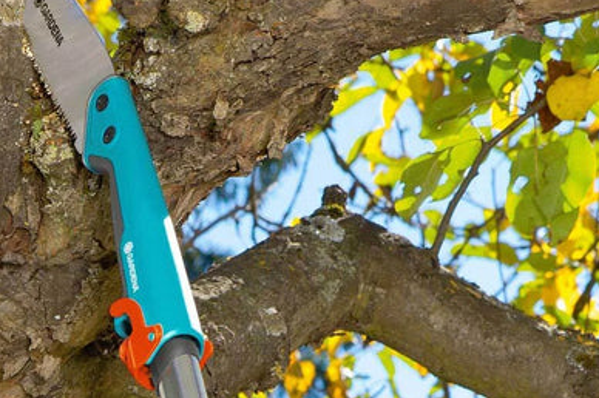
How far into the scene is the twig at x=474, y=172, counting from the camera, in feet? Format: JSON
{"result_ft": 6.0}
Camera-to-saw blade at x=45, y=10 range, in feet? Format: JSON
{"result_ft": 5.0}
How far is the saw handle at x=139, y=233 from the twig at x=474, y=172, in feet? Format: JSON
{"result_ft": 1.7}
